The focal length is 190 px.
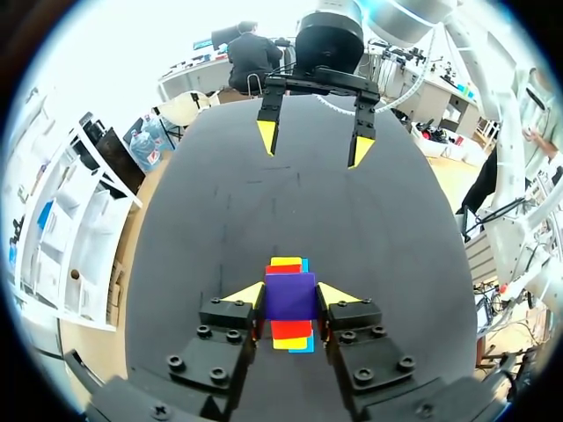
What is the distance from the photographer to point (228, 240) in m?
0.29

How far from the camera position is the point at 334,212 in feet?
1.01

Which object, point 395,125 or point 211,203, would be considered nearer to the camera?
point 211,203

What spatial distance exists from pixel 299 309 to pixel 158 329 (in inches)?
11.31

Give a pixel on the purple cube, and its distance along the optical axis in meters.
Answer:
(291, 296), 0.100 meters

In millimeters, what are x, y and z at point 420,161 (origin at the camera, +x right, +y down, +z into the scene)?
(328, -135, 369)

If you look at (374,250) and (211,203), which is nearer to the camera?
(374,250)

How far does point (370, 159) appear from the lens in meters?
0.37

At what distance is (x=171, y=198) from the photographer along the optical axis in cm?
34.5

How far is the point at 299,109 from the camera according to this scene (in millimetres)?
496

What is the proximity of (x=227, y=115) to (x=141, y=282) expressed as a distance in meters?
0.52

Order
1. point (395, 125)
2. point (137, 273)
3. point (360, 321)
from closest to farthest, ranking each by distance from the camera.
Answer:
point (360, 321) → point (137, 273) → point (395, 125)

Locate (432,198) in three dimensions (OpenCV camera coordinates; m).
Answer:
(0.307, -0.036, 0.312)

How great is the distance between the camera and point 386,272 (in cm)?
24.8

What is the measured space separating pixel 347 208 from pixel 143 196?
1.87 metres

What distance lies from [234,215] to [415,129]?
6.226ft

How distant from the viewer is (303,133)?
0.43 metres

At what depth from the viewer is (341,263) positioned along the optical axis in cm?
26.2
